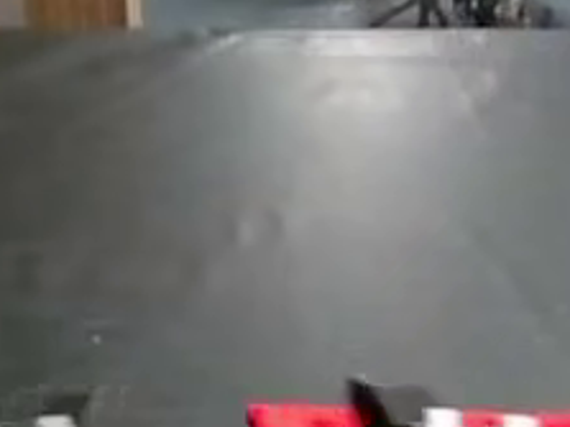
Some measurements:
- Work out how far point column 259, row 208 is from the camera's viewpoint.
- 370 millimeters
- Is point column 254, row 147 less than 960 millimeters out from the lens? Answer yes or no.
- yes
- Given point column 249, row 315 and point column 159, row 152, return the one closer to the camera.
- point column 249, row 315
